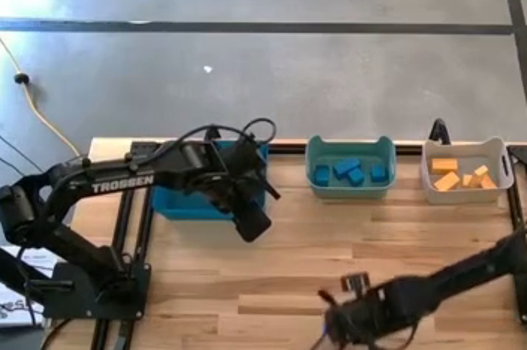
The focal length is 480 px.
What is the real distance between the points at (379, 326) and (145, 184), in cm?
43.5
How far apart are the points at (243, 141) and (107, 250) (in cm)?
34.8
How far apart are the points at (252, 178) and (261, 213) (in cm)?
6.8
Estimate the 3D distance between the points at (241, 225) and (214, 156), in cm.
15.4
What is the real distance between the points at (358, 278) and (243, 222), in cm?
24.7
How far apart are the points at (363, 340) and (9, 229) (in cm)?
60.6
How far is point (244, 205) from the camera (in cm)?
94.6
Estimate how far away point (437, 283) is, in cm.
72.5
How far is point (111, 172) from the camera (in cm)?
70.9
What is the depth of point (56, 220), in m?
0.68
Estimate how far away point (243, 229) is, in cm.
90.8
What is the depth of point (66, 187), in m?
0.67
